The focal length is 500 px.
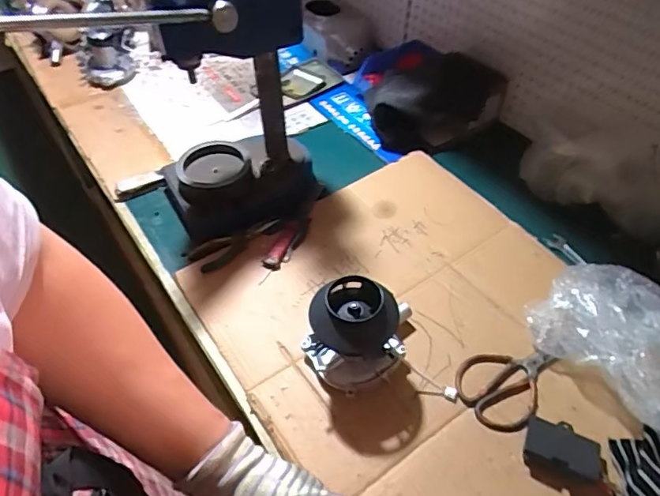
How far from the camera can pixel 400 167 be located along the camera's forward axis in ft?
3.09

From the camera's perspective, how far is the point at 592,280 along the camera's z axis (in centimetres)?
68.5

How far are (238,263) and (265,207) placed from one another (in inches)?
5.54

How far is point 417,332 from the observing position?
0.72 metres

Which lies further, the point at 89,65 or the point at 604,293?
the point at 89,65

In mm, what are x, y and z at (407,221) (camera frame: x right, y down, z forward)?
(132, -45, 858)

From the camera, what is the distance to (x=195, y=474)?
1.210 feet

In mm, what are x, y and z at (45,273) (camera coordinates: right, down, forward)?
(-186, 17, 330)

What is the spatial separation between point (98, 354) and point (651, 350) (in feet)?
2.02

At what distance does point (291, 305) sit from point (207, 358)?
144 millimetres

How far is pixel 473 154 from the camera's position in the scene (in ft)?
3.38

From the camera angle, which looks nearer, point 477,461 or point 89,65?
point 477,461

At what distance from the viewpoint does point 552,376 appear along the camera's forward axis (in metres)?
0.67

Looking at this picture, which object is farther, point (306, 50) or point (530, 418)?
point (306, 50)

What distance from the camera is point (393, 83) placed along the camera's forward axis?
966 mm

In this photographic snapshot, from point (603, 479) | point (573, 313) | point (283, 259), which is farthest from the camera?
point (283, 259)

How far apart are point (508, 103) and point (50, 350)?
0.93 meters

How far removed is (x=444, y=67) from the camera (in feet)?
3.13

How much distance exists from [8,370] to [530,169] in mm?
828

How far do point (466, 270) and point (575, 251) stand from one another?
0.20 meters

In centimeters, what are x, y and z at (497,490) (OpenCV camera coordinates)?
(19.5, 28.2, 58.5)

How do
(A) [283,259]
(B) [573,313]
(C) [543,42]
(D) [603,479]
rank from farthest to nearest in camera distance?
(C) [543,42] > (A) [283,259] > (B) [573,313] > (D) [603,479]

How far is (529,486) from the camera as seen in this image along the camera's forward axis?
585 millimetres
